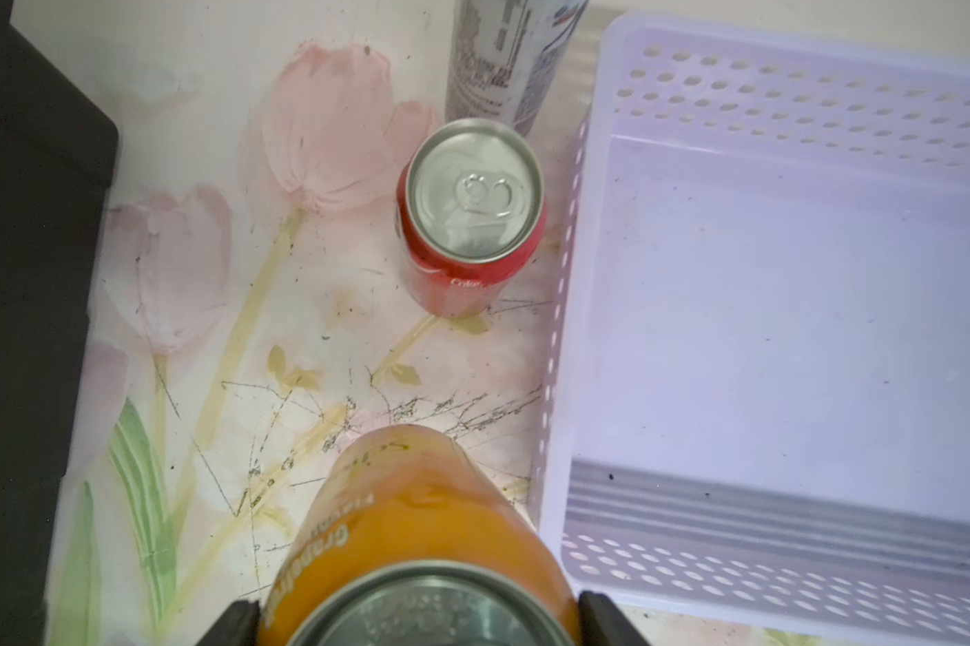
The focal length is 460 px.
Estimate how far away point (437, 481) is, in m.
0.10
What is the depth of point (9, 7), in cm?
19.9
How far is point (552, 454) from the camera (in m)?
0.21
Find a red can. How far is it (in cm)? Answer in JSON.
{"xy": [473, 181], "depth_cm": 18.4}
